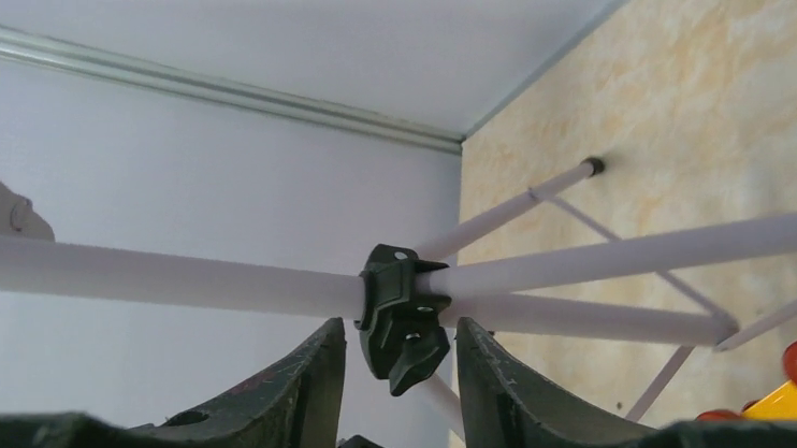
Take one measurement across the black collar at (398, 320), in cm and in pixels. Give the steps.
Actual size: about 3.2 cm
Edges: (362, 319), (439, 322)
Size in pixels = sqrt((439 - 362)^2 + (322 - 319)^2) = 77 px
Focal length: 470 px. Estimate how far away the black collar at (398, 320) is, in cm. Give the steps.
Distance from the camera = focal length * actual size / size in pixels = 470 * 3.2 / 77 = 19.5 cm
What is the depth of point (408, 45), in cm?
58.7
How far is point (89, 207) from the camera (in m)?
0.619
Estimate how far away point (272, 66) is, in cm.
64.5
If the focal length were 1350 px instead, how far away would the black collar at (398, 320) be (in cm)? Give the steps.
Distance from the camera = focal length * actual size / size in pixels = 1350 * 3.2 / 77 = 56.1 cm
